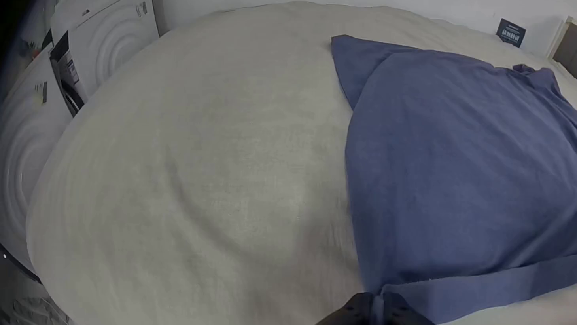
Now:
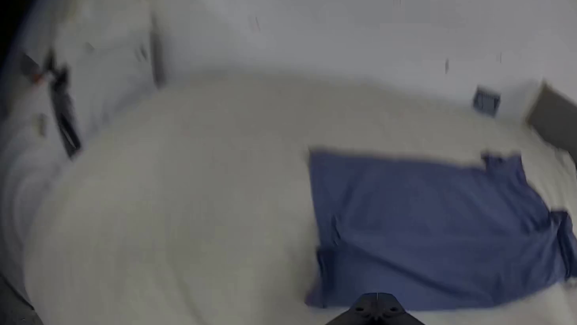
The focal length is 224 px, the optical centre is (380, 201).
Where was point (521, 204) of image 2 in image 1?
[563, 111]
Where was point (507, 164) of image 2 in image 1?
[542, 75]
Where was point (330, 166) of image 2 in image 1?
[354, 50]
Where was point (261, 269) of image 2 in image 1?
[268, 129]
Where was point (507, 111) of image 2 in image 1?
[533, 46]
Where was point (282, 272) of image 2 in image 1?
[295, 130]
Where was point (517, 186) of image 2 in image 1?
[556, 95]
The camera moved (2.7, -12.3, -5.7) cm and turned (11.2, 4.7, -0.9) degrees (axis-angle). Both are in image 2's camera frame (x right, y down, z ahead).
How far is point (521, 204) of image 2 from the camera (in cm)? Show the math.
Match in image 1: (563, 111)
Lens distortion: too large to triangulate
Estimated depth ~ 47.5 cm
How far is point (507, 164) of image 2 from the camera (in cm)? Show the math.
Match in image 1: (542, 75)
Lens distortion: too large to triangulate
Estimated depth ~ 54.9 cm
